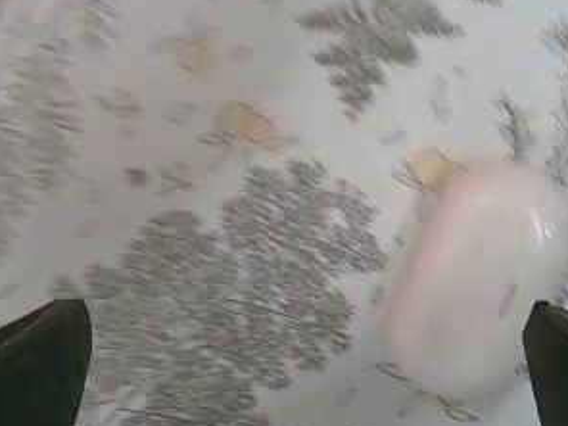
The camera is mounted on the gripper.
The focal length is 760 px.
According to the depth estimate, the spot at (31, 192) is 24.6 cm from the camera.
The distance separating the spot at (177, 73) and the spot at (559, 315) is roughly 14.3 cm.
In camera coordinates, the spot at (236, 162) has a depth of 23.1 cm.
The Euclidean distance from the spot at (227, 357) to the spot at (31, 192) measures 8.3 cm.
